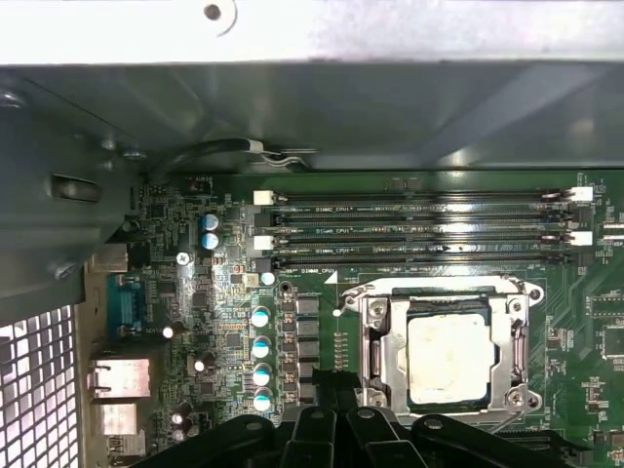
From the viewpoint of this photo, point x=388, y=402 is 192 mm away.
Depth comparison of point x=367, y=440 and the cpu at x=447, y=361: the farther is the cpu at x=447, y=361.
From the cpu at x=447, y=361 to the socket at x=375, y=341 it is 36 mm.
Of the socket at x=375, y=341 and point x=374, y=411, the more remote from the camera is the socket at x=375, y=341.
